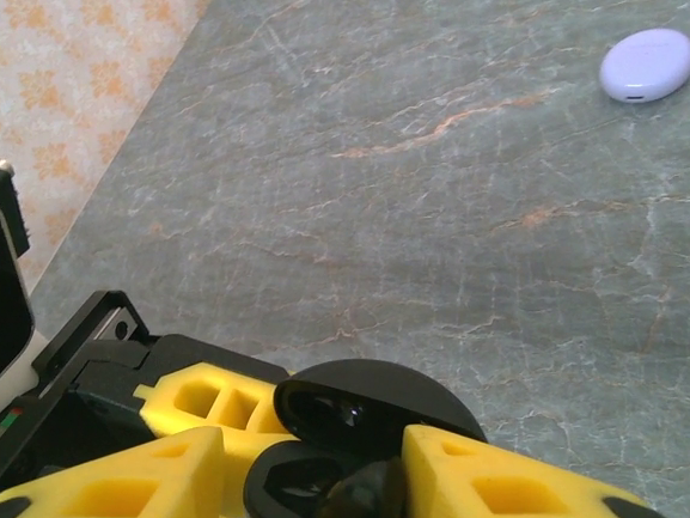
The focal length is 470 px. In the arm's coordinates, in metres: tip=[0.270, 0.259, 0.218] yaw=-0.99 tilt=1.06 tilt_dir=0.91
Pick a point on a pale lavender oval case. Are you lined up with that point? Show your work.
Pale lavender oval case: at (646, 66)
Spot straight below the gripper: (340, 454)
Error right in the image ≈ 0.134 m
Error up in the image ≈ 0.236 m
Image right, in the arm's axes = (cos(yaw), sin(yaw)) = (cos(-0.99), sin(-0.99)) = (0.549, -0.836)
Image up, in the arm's axes = (-sin(yaw), cos(yaw)) = (0.836, 0.549)
Move = error right * image right + error up * image up = 0.134 * (0.549, -0.836) + 0.236 * (0.836, 0.549) = (0.271, 0.018) m
Target = tip + move = (0.270, 0.259) + (0.271, 0.018) = (0.541, 0.277) m
Length of the move = sqrt(0.271^2 + 0.018^2) = 0.272 m
Lined up (within 0.02 m)? 0.272 >= 0.02, so no
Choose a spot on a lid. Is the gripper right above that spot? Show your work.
Lid: at (350, 406)
Spot straight below the gripper: (340, 454)
Error right in the image ≈ 0.005 m
Error up in the image ≈ 0.008 m
Image right, in the arm's axes = (cos(yaw), sin(yaw)) = (cos(-0.99), sin(-0.99)) = (0.549, -0.836)
Image up, in the arm's axes = (-sin(yaw), cos(yaw)) = (0.836, 0.549)
Move = error right * image right + error up * image up = 0.005 * (0.549, -0.836) + 0.008 * (0.836, 0.549) = (0.009, 0.000) m
Target = tip + move = (0.270, 0.259) + (0.009, 0.000) = (0.279, 0.259) m
Length of the move = sqrt(0.009^2 + 0.000^2) = 0.009 m
Lined up (within 0.02 m)? 0.009 < 0.02, so yes
